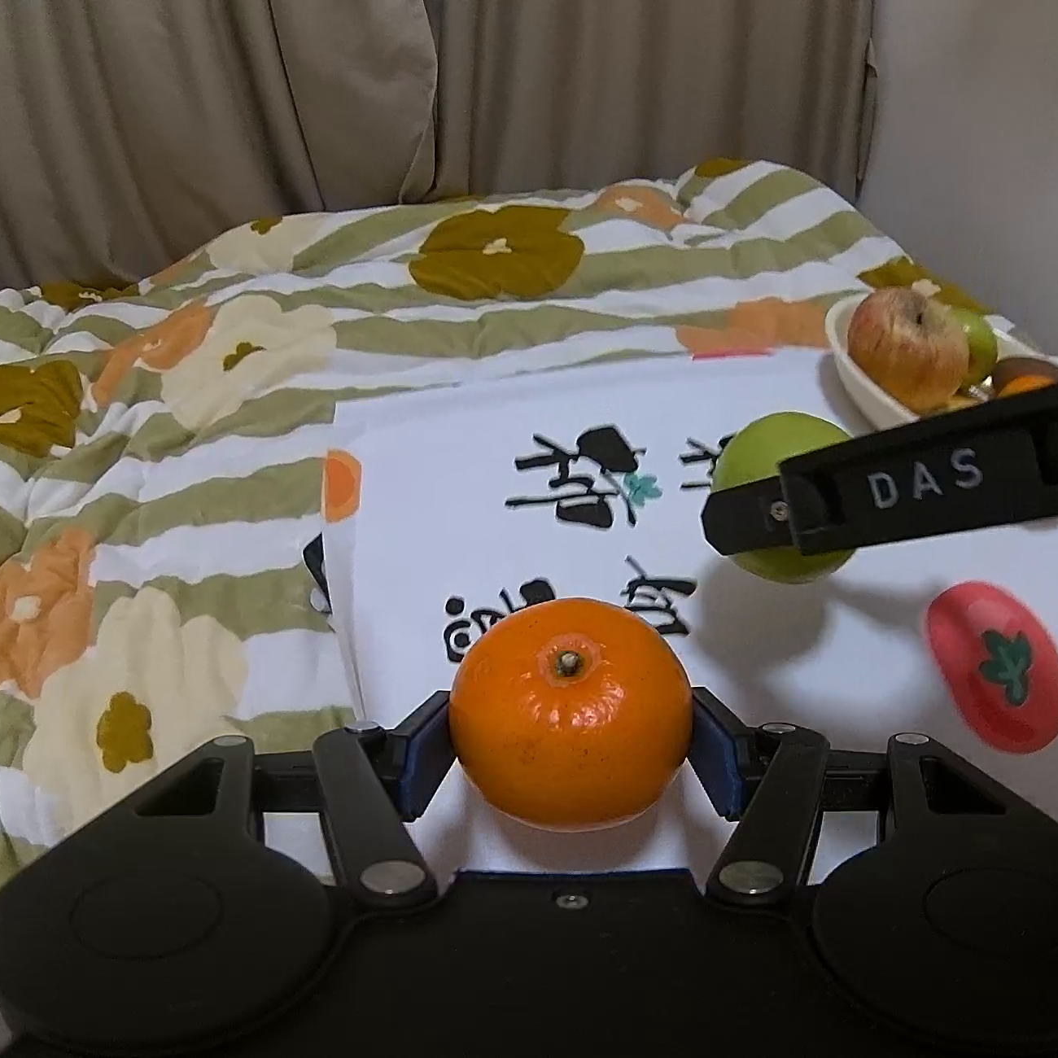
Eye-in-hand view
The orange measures 0.054m across.
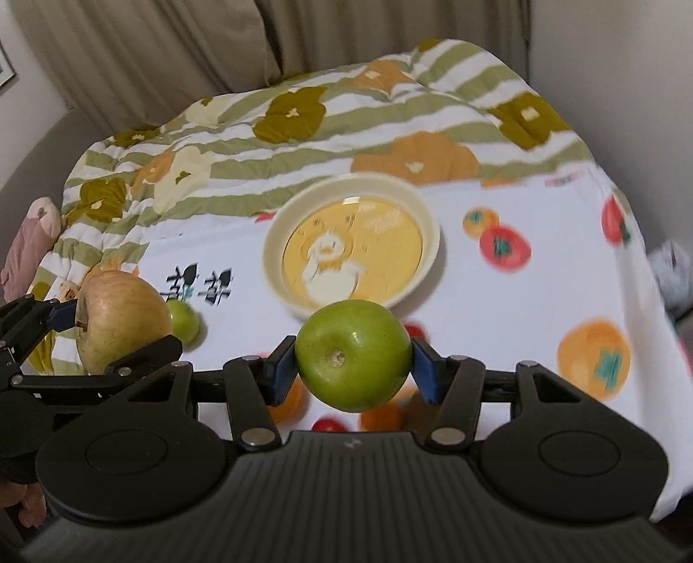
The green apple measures 0.044m across.
